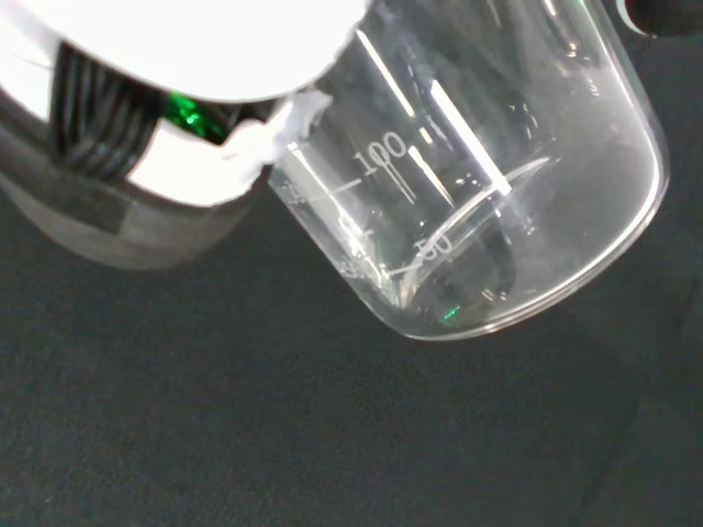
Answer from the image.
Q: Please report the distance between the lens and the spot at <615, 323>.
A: About 31.6 centimeters from the camera.
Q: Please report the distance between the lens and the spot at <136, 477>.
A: About 24.3 centimeters from the camera.
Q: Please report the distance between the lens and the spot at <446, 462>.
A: About 28.5 centimeters from the camera.
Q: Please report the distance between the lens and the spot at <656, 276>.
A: About 32.4 centimeters from the camera.
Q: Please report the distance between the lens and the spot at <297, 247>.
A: About 26.5 centimeters from the camera.
